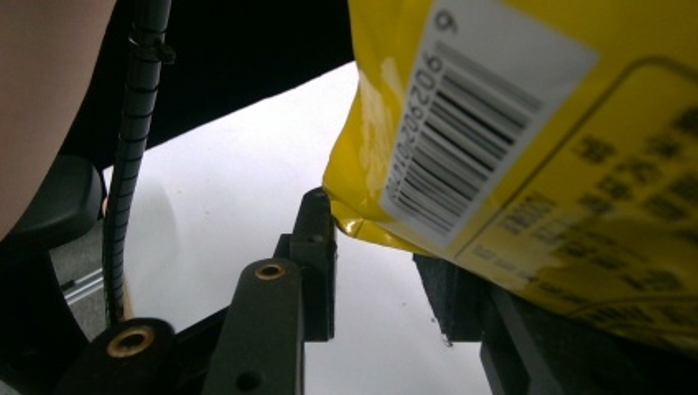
How far does pixel 446,249 lie from the point of view of this shot? Give it in metres.
Answer:
Around 0.069 metres.
How far does pixel 285,158 lie from the point of view of this shot? Give it in metres.
Answer:
Around 0.329 metres.
How far does pixel 275,132 lie from the point of view of this shot? Give it in metres.
Answer:
Around 0.361 metres.
How far does pixel 417,362 lie from the point of view of this shot? Give it in metres.
Answer:
Around 0.190 metres.
How far does pixel 41,364 lie from the point of view of this shot? Give it in metres.
Answer:
Around 0.275 metres.
How far does pixel 218,364 lie from the point of view of this shot? Give it in metres.
Answer:
Around 0.052 metres.
